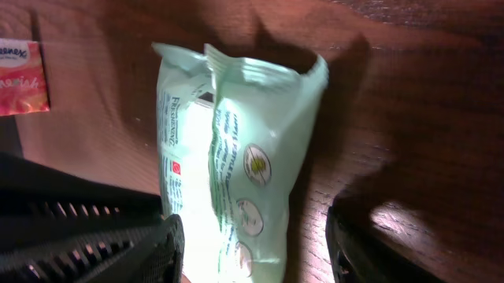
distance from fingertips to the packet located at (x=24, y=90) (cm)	29.8
